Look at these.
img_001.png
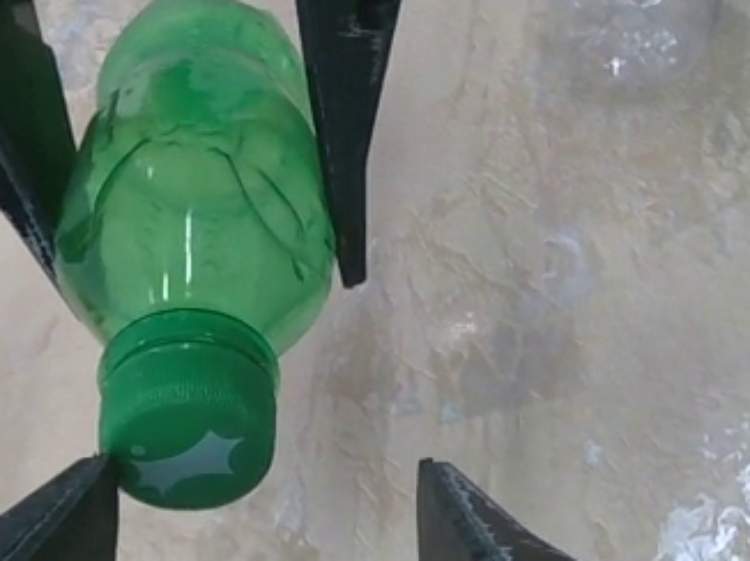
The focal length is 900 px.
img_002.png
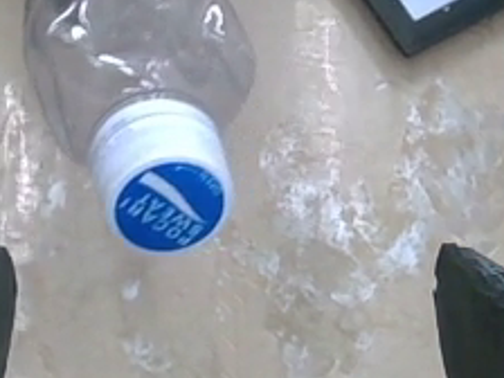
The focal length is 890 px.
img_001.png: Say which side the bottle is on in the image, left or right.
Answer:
left
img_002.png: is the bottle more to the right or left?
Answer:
left
